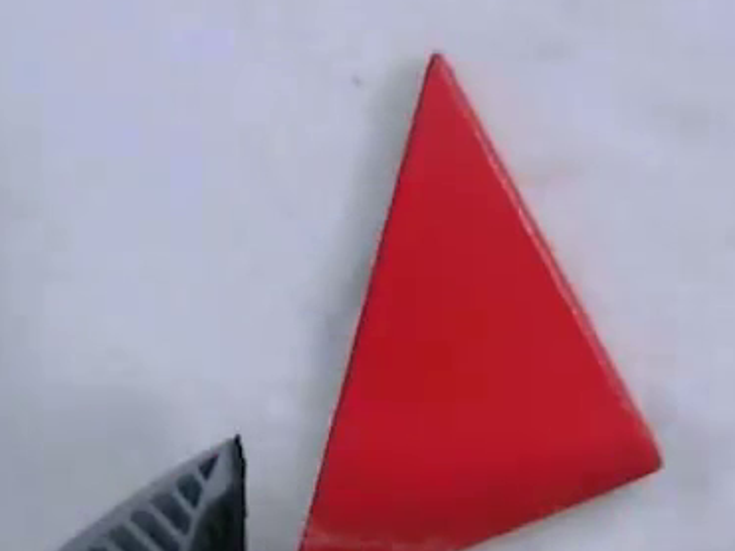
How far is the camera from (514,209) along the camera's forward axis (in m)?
0.14

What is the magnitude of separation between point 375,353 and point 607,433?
37 mm

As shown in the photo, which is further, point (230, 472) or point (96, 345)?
point (96, 345)

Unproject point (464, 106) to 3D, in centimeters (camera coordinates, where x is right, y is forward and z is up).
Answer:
(1.4, 13.7, 2.5)

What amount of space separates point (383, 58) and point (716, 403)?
74 mm

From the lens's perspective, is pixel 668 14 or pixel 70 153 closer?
pixel 668 14

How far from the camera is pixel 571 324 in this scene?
0.14 meters

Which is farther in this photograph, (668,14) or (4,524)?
(4,524)

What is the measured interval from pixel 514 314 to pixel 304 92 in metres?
0.05

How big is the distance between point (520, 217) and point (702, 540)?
61mm

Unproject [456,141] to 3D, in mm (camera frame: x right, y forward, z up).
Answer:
(13, 136, 20)

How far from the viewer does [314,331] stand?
6.08 inches

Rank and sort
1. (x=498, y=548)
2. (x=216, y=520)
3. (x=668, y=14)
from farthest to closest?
(x=498, y=548) > (x=668, y=14) > (x=216, y=520)

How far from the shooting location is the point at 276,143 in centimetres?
14.9

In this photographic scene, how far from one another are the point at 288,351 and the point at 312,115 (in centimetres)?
4.1

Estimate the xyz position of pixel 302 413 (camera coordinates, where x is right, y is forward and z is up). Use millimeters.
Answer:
(-12, 158, -25)

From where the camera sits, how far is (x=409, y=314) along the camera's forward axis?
13.6 centimetres

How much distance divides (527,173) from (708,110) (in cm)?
2.6

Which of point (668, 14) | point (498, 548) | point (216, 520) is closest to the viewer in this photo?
point (216, 520)

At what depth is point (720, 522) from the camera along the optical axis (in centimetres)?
14.7

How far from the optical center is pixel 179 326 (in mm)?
159

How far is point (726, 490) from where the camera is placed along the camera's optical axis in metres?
0.15

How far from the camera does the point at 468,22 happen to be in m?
0.14
